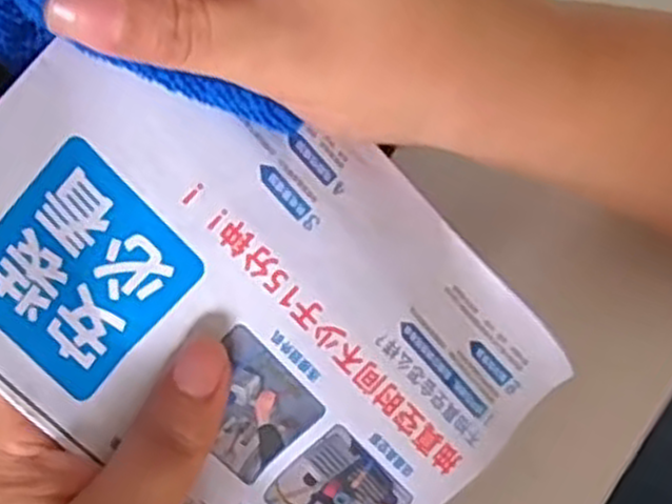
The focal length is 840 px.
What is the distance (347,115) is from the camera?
0.687ft

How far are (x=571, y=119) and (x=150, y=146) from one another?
10.6 cm

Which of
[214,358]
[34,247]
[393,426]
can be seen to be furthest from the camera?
[393,426]

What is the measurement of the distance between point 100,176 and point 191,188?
2.3 centimetres

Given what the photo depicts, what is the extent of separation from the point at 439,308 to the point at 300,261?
0.05 m

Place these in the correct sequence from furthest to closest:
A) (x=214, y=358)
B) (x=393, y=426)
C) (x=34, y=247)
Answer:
(x=393, y=426) > (x=214, y=358) > (x=34, y=247)

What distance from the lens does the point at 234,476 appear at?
22.5 centimetres

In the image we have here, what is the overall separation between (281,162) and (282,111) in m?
0.02

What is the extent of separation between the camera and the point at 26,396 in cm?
18.9

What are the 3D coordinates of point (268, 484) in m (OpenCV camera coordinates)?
(-0.019, 0.065, 0.230)

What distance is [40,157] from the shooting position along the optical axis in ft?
0.62

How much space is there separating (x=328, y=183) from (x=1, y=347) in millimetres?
96

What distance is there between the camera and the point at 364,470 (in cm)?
24.0

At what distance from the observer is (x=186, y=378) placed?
206mm

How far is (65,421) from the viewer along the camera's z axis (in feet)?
0.65

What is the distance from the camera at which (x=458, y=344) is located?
0.25 m

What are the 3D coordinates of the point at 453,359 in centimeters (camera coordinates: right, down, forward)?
(3.4, 3.1, 24.8)

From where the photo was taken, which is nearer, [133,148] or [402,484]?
[133,148]

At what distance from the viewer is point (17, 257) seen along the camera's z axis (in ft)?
0.61

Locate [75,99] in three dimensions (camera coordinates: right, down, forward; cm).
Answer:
(-6.1, -3.6, 19.4)

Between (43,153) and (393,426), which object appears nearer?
(43,153)

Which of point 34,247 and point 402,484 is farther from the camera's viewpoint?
point 402,484
